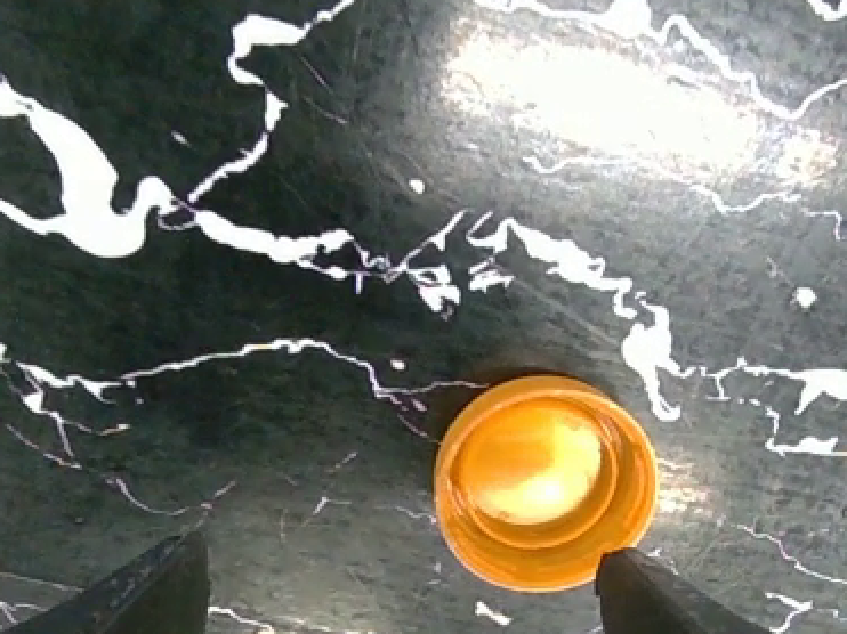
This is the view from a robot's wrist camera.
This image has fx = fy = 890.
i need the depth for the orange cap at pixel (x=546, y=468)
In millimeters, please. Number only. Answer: 172
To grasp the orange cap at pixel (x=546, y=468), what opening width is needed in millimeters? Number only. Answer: 41
